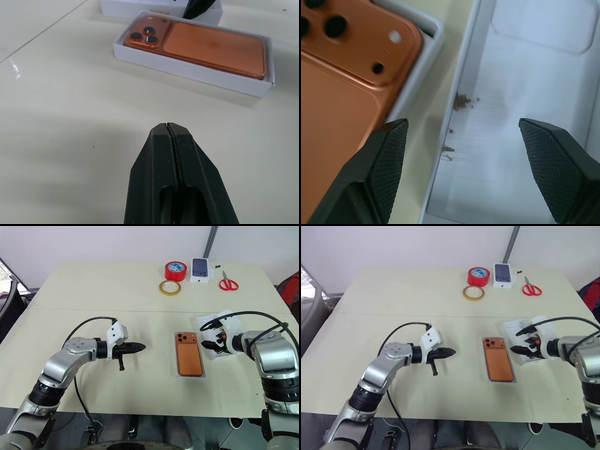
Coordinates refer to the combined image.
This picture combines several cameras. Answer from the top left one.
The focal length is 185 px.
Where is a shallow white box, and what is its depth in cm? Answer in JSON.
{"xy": [187, 70], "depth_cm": 20.5}
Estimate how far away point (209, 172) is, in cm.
6.4
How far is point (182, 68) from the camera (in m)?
0.205
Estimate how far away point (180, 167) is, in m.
0.063
